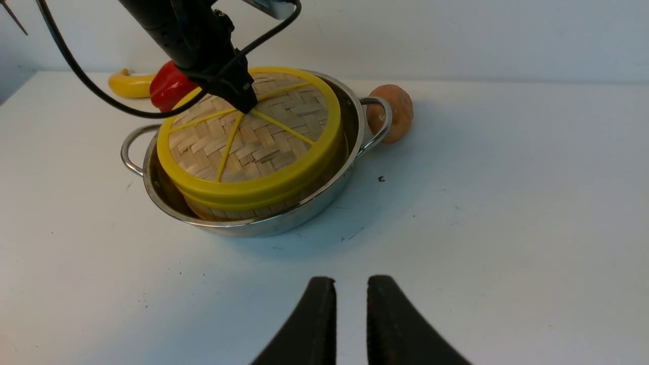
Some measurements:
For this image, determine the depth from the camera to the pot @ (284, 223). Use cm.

50.9 cm

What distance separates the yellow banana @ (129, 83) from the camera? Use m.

0.782 m

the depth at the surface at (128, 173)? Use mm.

675 mm

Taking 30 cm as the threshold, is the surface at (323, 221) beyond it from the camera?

yes

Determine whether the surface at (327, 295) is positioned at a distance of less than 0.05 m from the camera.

no

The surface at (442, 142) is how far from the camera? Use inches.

23.6 in

